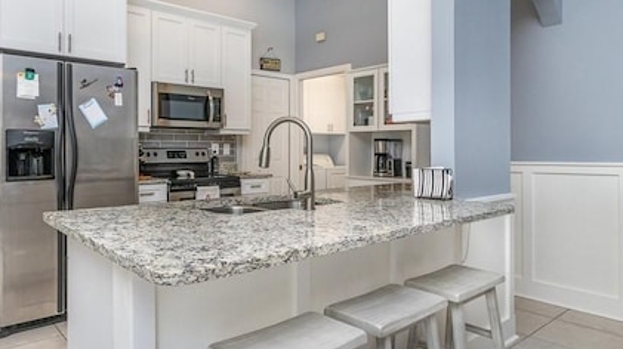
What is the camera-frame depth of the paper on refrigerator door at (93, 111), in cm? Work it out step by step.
Edges: (85, 101), (101, 125)
True span across the view: about 19.4 cm
Span in the image = sqrt((101 - 85)^2 + (125 - 101)^2) = 29 px
Focal length: about 430 px
Distance from the camera = focal length * true span / span in the image = 430 * 19.4 / 29 = 287.7 cm
